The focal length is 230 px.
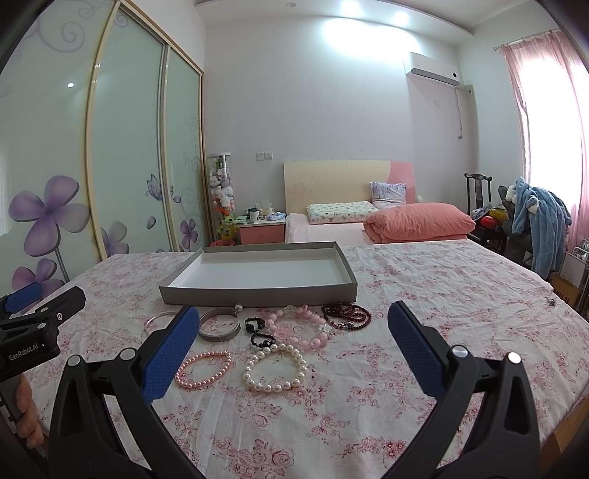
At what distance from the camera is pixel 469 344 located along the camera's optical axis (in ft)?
0.655

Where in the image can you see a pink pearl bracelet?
(204, 369)

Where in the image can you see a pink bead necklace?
(306, 332)

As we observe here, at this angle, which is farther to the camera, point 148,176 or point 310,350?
point 148,176

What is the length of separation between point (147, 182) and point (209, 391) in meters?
1.587

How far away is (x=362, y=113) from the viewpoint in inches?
87.35

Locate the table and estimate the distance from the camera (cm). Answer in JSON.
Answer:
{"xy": [442, 295], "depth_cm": 31.8}

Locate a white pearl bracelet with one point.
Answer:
(274, 369)

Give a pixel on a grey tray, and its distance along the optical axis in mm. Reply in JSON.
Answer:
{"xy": [258, 295], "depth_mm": 330}

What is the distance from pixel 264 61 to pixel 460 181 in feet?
9.629

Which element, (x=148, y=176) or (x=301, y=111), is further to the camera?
(x=301, y=111)

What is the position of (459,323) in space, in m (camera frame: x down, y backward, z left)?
(0.119, -0.243, -0.233)

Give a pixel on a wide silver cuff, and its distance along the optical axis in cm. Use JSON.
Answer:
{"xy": [220, 329], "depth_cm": 28.8}

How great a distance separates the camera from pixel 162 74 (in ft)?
4.099

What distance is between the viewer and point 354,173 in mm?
2337

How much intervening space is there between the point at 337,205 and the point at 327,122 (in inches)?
37.46

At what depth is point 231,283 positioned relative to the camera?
1.374 ft

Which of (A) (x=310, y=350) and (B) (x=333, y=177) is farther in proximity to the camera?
(B) (x=333, y=177)

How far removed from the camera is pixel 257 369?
0.218m

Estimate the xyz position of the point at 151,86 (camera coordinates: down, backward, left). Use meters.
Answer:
(-1.163, -1.179, 1.086)

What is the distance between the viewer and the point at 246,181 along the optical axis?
2.415 meters

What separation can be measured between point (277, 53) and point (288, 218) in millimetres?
1979

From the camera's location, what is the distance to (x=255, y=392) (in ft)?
0.613
